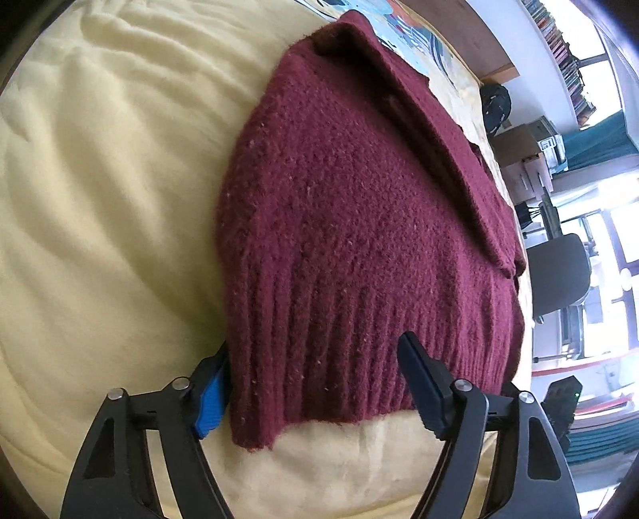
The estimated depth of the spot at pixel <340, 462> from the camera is 109 mm.
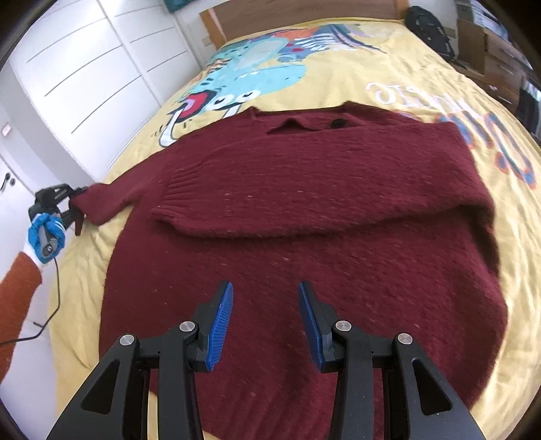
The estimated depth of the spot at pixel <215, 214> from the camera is 231 mm.
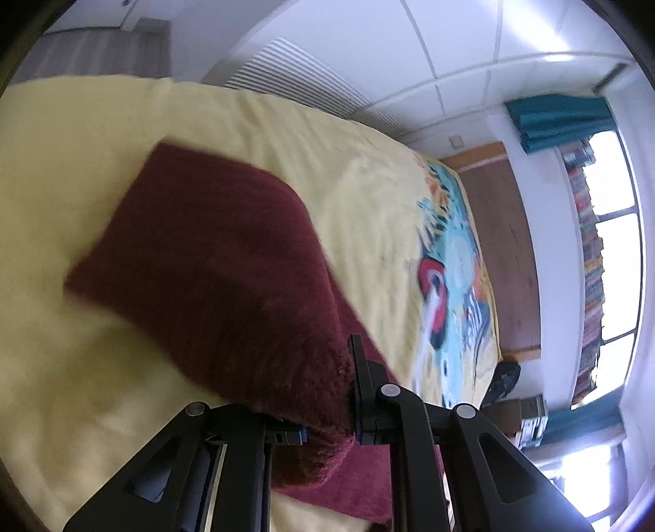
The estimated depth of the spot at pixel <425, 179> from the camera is 633 mm.
